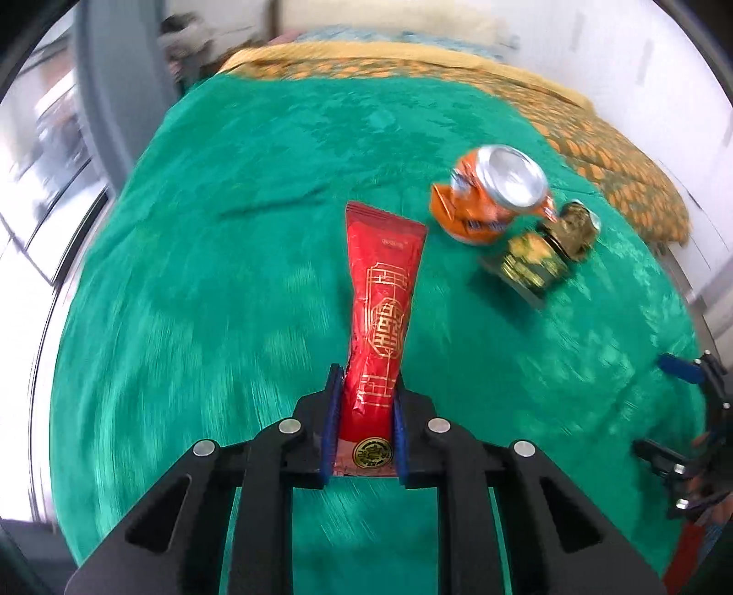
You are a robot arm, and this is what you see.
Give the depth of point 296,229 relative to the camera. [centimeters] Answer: It's 19.0 centimeters away.
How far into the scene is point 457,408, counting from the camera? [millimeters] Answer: The depth is 129 millimeters.
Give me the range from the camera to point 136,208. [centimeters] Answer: Its depth is about 20.2 centimeters.
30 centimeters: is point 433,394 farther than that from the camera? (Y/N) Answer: N.
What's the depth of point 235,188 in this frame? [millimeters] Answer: Approximately 216 millimeters.
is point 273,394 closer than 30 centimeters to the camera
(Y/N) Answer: Y.
